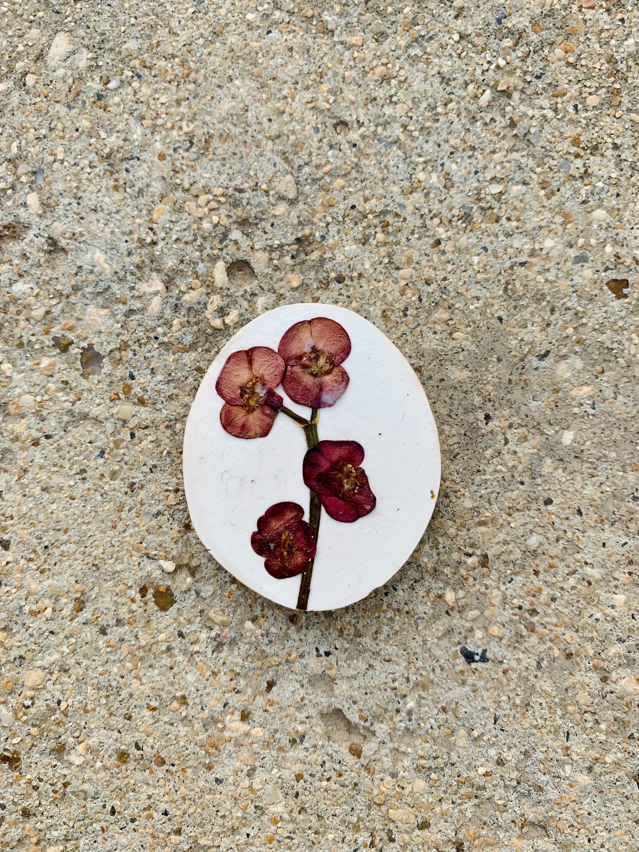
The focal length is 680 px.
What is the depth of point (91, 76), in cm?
15.5
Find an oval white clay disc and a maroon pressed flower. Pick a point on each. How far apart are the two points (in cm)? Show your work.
Oval white clay disc: at (282, 452), depth ≈ 14.2 cm
Maroon pressed flower: at (250, 391), depth ≈ 14.2 cm
Difference across the image ≈ 1.4 cm
Depth difference = 14.2 - 14.2 = 0.0 cm
Distance = √(difference across the image² + depth difference²) = √(1.4² + 0.0²) = 1.4 cm
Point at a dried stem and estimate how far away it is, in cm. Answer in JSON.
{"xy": [311, 515], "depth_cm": 14.1}
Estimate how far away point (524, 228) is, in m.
0.155
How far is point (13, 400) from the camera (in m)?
0.153
